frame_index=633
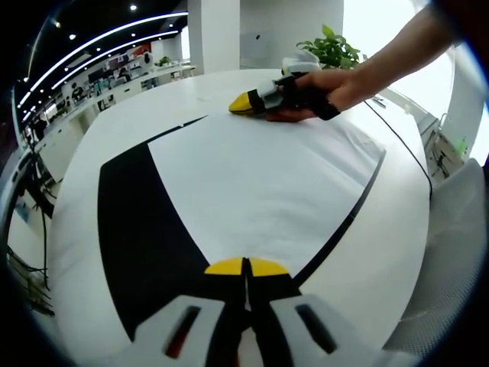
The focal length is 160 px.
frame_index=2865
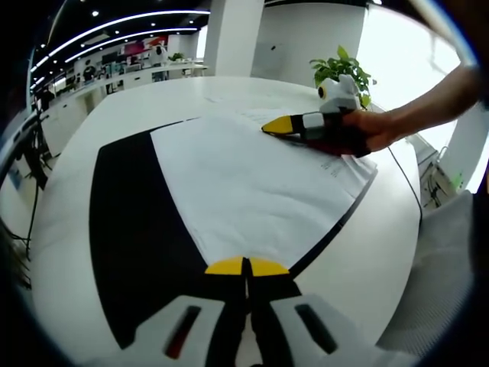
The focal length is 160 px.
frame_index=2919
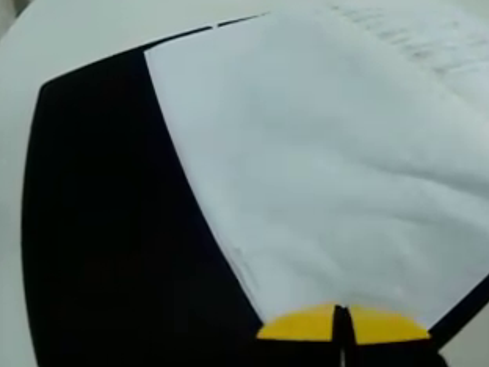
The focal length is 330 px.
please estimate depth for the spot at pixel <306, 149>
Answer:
approximately 17.9cm
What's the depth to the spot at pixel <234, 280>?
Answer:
approximately 13.7cm
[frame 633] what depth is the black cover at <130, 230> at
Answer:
approximately 13.3cm
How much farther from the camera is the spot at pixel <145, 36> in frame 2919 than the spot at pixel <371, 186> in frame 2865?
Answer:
7.8cm
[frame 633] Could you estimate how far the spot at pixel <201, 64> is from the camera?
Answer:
approximately 207.9cm
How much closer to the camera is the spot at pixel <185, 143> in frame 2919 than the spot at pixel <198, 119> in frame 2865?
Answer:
10.3cm
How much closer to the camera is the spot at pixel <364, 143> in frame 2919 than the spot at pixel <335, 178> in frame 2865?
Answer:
3.6cm
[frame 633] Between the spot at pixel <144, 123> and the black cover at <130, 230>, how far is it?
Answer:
approximately 30.2cm
